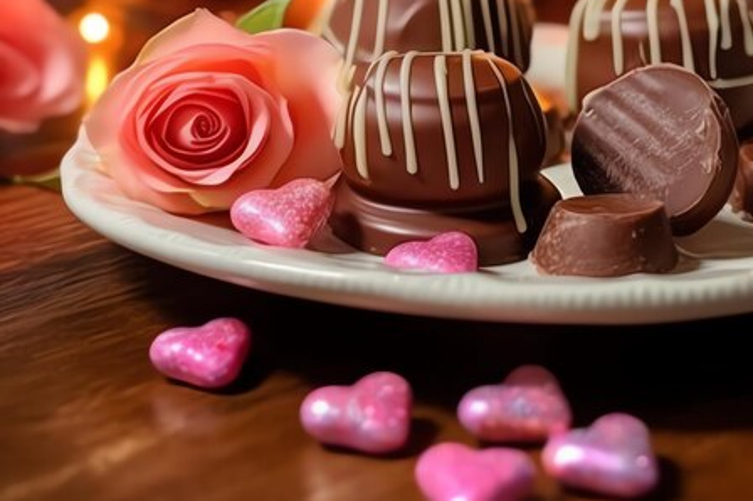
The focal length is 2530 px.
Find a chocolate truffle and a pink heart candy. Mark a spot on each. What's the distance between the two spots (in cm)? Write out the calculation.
Chocolate truffle: at (442, 153), depth ≈ 43.8 cm
Pink heart candy: at (362, 414), depth ≈ 39.9 cm
Difference across the image ≈ 4.0 cm
Depth difference = 43.8 − 39.9 = 3.9 cm
Straight-line distance = √(difference across the image² + depth difference²) = √(4.0² + 3.9²) = 5.6 cm
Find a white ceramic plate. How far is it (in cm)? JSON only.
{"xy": [721, 268], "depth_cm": 43.2}
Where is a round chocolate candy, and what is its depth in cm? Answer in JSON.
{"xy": [429, 5], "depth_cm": 50.0}
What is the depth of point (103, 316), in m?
0.447
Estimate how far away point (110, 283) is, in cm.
46.1
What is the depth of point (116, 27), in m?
0.632
